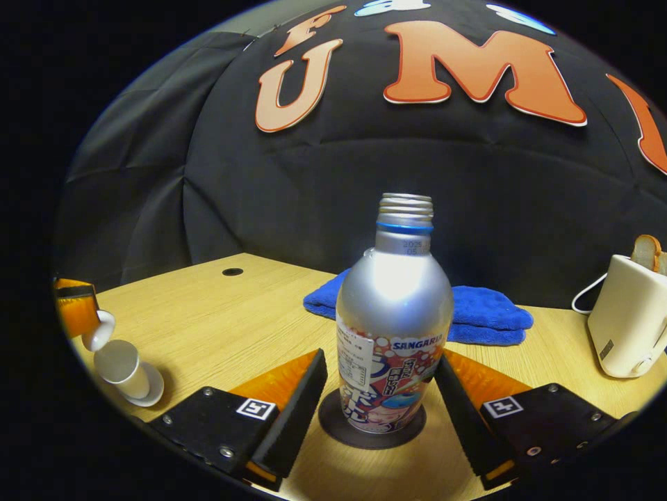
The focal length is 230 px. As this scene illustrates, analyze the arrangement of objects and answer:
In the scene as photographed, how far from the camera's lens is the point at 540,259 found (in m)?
0.213

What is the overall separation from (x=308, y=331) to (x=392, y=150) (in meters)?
0.297

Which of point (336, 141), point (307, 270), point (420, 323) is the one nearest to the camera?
point (420, 323)

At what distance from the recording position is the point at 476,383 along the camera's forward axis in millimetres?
77

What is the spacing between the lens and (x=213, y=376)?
6.41 inches

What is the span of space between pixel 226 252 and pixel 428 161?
0.595m

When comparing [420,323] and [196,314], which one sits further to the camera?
[196,314]

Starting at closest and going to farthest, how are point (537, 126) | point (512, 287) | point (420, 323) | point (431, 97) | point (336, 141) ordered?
point (420, 323)
point (537, 126)
point (431, 97)
point (512, 287)
point (336, 141)

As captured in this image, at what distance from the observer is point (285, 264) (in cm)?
50.4

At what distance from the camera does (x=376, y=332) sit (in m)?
0.080

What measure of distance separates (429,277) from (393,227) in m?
0.027

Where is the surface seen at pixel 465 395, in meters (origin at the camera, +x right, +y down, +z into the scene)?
(0.058, 0.079, 0.070)

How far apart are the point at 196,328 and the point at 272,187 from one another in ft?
1.133

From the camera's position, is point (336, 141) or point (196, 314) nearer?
point (196, 314)

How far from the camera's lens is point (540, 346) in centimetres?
15.4

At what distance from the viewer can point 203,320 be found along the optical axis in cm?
26.4

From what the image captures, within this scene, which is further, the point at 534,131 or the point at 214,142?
the point at 214,142

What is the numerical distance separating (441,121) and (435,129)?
0.016 metres

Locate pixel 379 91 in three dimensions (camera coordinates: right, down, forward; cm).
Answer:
(5.3, -27.8, 25.5)

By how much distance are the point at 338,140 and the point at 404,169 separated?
12.9cm

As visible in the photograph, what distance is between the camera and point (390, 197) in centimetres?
8.5

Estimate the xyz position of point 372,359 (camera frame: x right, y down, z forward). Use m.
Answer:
(0.015, 0.053, 0.084)

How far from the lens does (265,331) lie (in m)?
0.245
